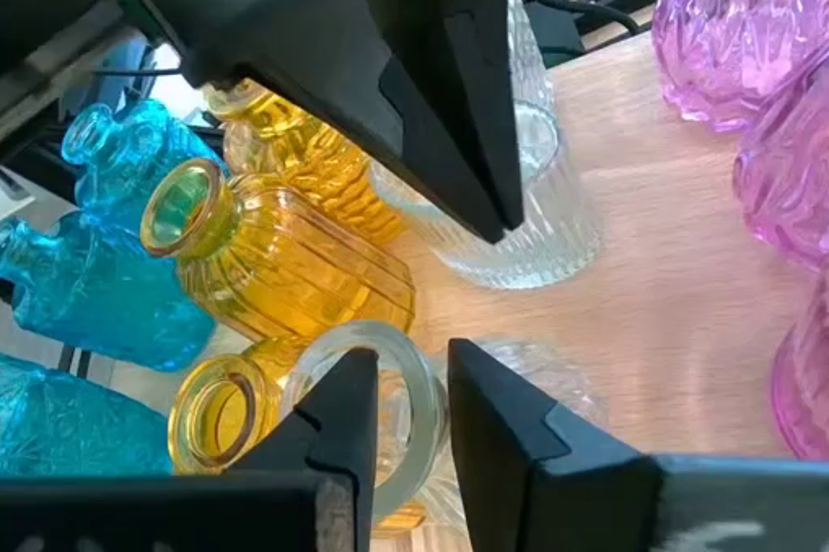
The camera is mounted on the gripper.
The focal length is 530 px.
How far left/right must the TCP travel to sit in line with the pink vase at pixel (738, 28)?
right by 11.3cm

Horizontal alignment with the yellow vase at pixel (279, 272) requires moving which way, left or right?
left

How far does the hand need to go straight ahead to be even with the pink vase at pixel (738, 28)?
9.2cm

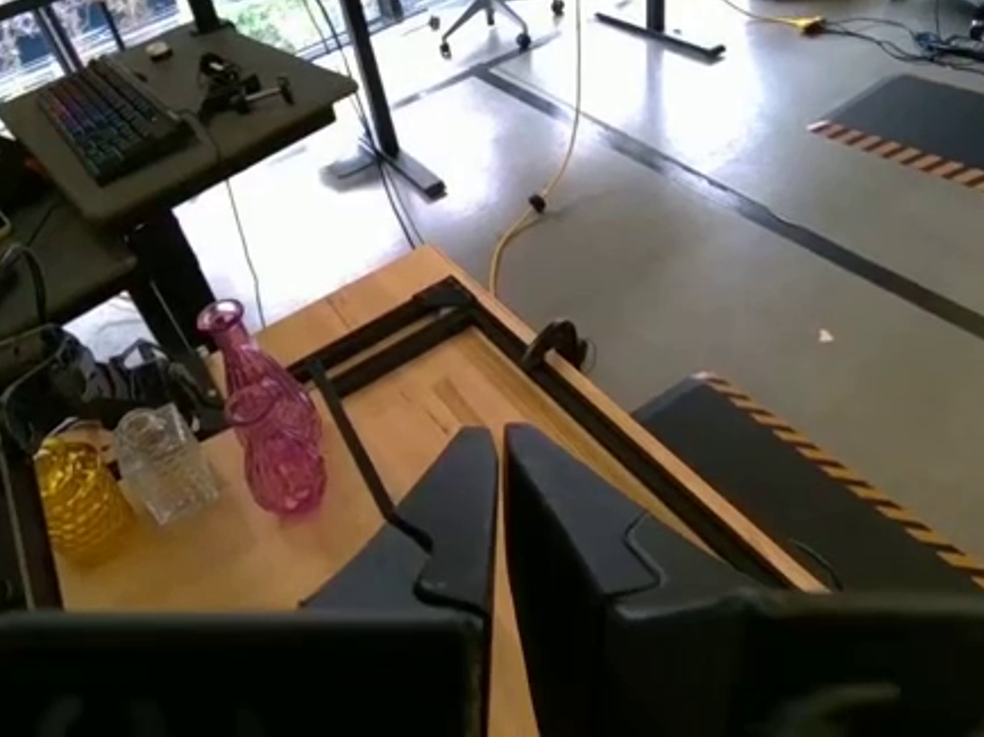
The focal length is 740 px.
How far left/right must the TCP travel to sit in line with the pink vase?
left by 11.7cm

How far does the hand need to go straight ahead to be even with the pink vase?
35.7cm

